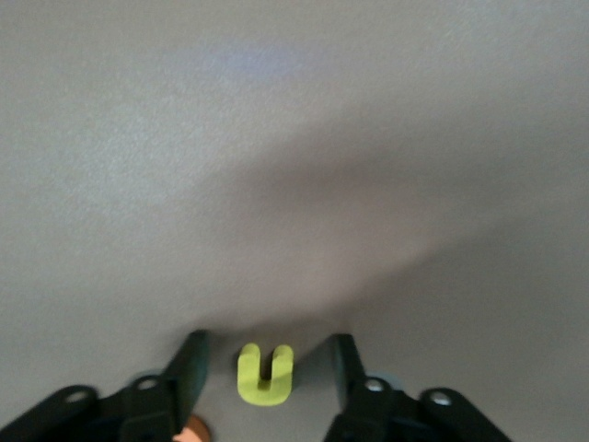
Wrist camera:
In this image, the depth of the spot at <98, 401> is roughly 11.0 centimetres.
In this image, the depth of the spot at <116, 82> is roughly 13.8 centimetres.
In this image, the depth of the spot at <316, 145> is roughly 14.0 centimetres.
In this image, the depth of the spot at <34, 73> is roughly 13.8 centimetres.
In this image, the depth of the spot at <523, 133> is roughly 13.8 centimetres.
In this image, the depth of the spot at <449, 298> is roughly 14.9 centimetres.
